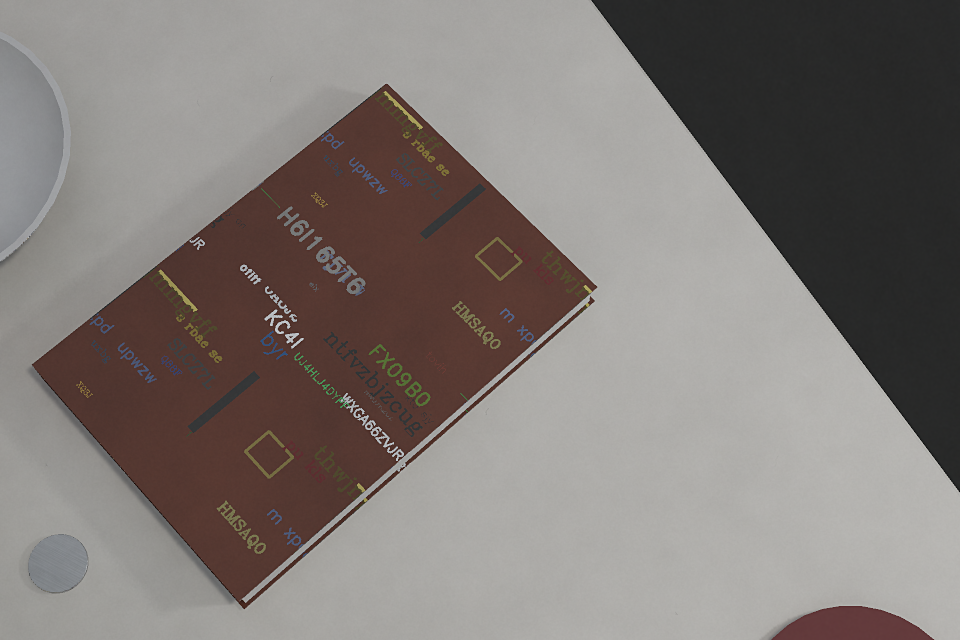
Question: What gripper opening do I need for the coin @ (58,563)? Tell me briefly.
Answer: Close to 2.4 centimetres.

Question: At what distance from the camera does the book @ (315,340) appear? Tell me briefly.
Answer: Maybe 66.5 centimetres.

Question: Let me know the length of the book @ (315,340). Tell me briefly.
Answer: around 19.9 centimetres

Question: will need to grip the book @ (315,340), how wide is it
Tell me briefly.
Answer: Approximately 13.7 centimetres.

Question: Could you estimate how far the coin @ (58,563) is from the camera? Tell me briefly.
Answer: Roughly 64.4 centimetres from the viewpoint.

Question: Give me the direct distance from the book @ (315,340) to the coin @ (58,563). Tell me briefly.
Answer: roughly 13.9 centimetres

